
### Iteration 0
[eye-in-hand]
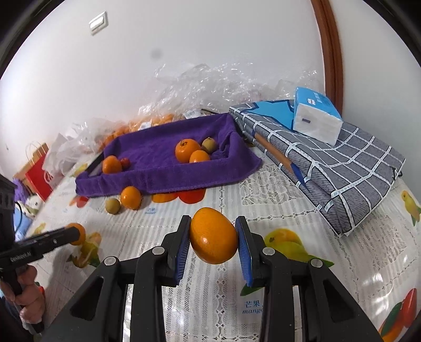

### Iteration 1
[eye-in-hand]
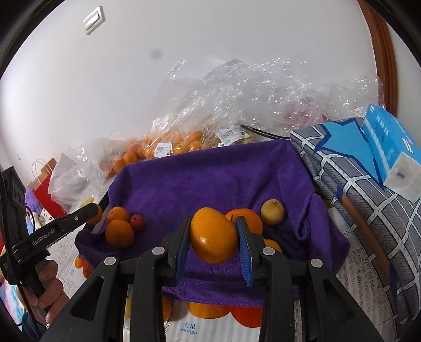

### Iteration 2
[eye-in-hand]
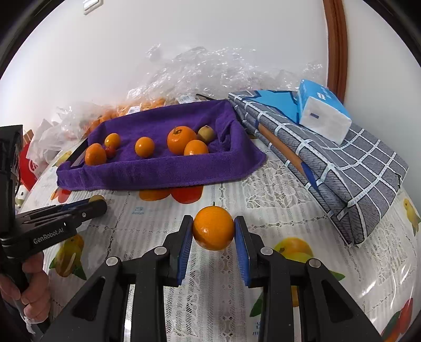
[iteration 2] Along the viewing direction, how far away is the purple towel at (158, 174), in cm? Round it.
approx. 18 centimetres
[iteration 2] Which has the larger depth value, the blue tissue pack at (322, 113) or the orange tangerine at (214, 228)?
the blue tissue pack
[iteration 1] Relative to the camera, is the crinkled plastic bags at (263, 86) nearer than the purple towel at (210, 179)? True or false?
false
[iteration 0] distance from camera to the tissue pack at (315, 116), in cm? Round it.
approx. 22 centimetres
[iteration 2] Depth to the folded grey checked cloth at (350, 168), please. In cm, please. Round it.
approx. 15 centimetres
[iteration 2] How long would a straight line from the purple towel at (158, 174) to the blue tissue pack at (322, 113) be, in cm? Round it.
approx. 25 centimetres
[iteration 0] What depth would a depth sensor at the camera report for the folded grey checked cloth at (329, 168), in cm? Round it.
approx. 16 centimetres
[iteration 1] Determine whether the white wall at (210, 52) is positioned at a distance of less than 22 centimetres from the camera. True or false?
false
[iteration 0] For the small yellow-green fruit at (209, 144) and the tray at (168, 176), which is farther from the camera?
the small yellow-green fruit
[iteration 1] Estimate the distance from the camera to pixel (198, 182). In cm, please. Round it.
approx. 26 centimetres
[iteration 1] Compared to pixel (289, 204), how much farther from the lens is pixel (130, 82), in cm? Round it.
approx. 19 centimetres
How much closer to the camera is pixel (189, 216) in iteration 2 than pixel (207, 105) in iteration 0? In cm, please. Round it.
30 centimetres
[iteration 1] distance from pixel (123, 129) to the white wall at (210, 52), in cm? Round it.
approx. 35 centimetres
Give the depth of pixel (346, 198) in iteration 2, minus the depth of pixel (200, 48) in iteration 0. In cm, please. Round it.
-28 centimetres
